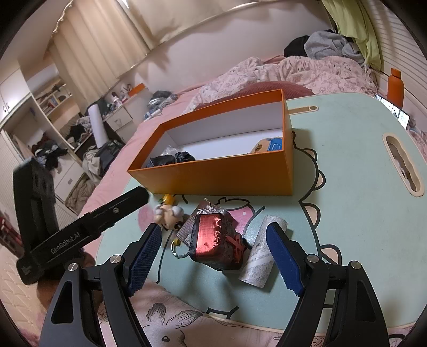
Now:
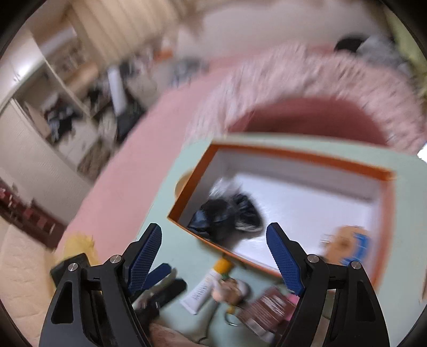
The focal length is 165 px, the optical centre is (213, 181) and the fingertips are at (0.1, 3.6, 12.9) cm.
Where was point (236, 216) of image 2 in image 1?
[176, 161]
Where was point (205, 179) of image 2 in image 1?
[157, 147]
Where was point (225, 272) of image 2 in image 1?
[168, 204]
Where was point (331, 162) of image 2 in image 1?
[244, 101]
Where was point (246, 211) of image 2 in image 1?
[184, 157]
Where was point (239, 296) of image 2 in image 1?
[172, 215]
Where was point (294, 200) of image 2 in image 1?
[223, 145]
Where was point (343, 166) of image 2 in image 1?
[253, 102]
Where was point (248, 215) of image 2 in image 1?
[184, 159]
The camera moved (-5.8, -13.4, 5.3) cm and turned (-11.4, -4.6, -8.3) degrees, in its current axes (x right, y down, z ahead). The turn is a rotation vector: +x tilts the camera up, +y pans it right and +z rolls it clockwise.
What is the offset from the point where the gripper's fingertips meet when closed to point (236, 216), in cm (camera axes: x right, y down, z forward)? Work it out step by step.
In image 1: (176, 161)
Lens distortion: small
With the camera's turn undone = (176, 161) rotated by (11.4, 4.6, 8.3) degrees = (194, 123)
Shift in y = 123 - 216 = -93 px
Pixels from centre = 123 - 181 = -58 px
Depth = (focal length * move down - pixels from centre * move ahead) / shift = (165 * (-13.4) - (-58) * 5.3) / (-93) = (-2211 - (-307.4)) / (-93) = -1903.6 / (-93) = 20.5 cm
Right of the camera = (x - centre x) * depth / focal length = (236 - 213) * 20.5 / 165 = 2.9 cm
Down from the camera = (y - centre y) * depth / focal length = (216 - 181) * 20.5 / 165 = 4.3 cm
Offset = (right, down, depth) - fingertips = (2.9, 4.3, 20.5) - (0.1, 3.6, 12.9) = (2.8, 0.7, 7.6) cm
If I closed now, would that point be between the fingertips? no
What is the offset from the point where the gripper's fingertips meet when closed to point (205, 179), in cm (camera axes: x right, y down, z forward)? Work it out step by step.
In image 1: (157, 147)
Lens distortion: small
With the camera's turn undone = (157, 147) rotated by (11.4, 4.6, 8.3) degrees = (176, 105)
Shift in y = 105 - 179 = -74 px
Pixels from centre = 105 - 181 = -76 px
Depth = (focal length * move down - pixels from centre * move ahead) / shift = (165 * (-13.4) - (-76) * 5.3) / (-74) = (-2211 - (-402.8)) / (-74) = -1808.2 / (-74) = 24.4 cm
Right of the camera = (x - centre x) * depth / focal length = (205 - 213) * 24.4 / 165 = -1.2 cm
Down from the camera = (y - centre y) * depth / focal length = (179 - 181) * 24.4 / 165 = -0.3 cm
Offset = (right, down, depth) - fingertips = (-1.2, -0.3, 24.4) - (0.1, 3.6, 12.9) = (-1.3, -3.9, 11.5) cm
If I closed now, would that point be between the fingertips? no
